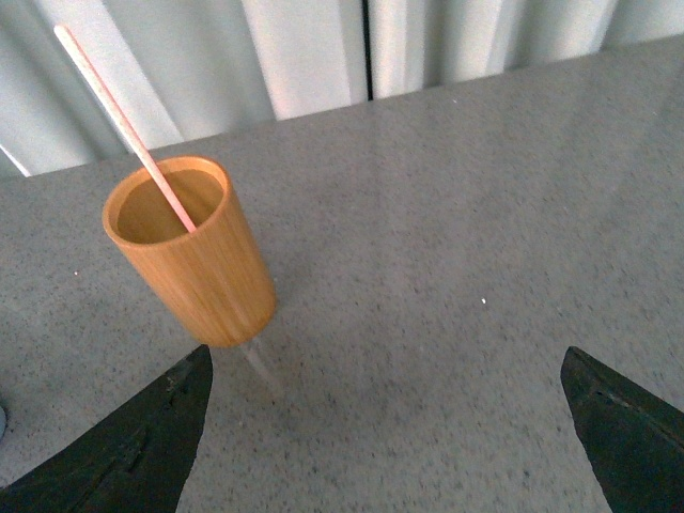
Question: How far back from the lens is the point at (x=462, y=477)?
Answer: 10.6 inches

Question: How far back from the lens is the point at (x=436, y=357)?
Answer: 12.5 inches

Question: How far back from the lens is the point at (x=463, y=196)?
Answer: 16.4 inches

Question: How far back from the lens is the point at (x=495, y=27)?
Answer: 19.3 inches

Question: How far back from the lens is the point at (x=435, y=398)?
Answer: 11.8 inches

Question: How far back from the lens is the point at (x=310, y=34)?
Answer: 17.9 inches

